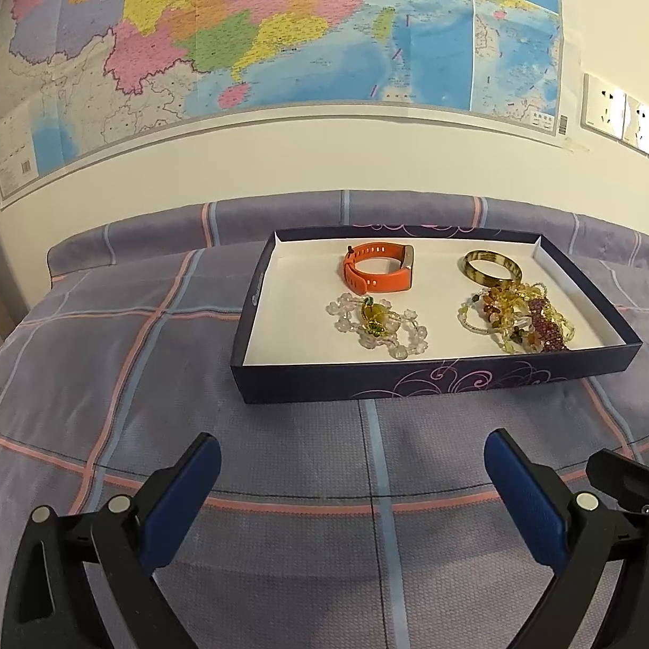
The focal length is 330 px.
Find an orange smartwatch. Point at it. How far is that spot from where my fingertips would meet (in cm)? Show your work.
Where the fingertips would meet: pixel (350, 427), depth ≈ 13.1 cm
Orange smartwatch: pixel (396, 281), depth ≈ 26.1 cm
Ahead = object depth - fingertip depth = 26.1 - 13.1 = 13.0 cm
Right of the fingertips ≈ 3.8 cm
Down from the fingertips ≈ -8.4 cm
Distance = sqrt(ahead^2 + right^2 + down^2) = sqrt(13.0^2 + 3.8^2 + (-8.4)^2) = 15.9 cm
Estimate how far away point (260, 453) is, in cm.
16.3
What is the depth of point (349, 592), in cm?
11.0
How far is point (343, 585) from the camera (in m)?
0.112
